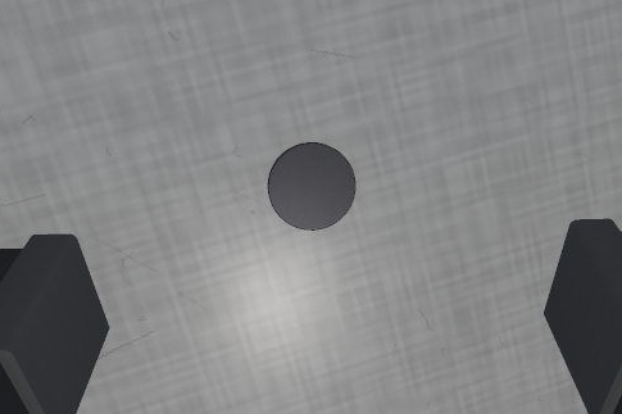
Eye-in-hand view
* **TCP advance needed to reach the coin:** 3 centimeters.
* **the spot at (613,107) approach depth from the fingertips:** 4 centimeters.
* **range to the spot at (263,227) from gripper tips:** 3 centimeters.
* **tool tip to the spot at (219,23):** 5 centimeters.
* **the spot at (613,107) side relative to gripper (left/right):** Right.
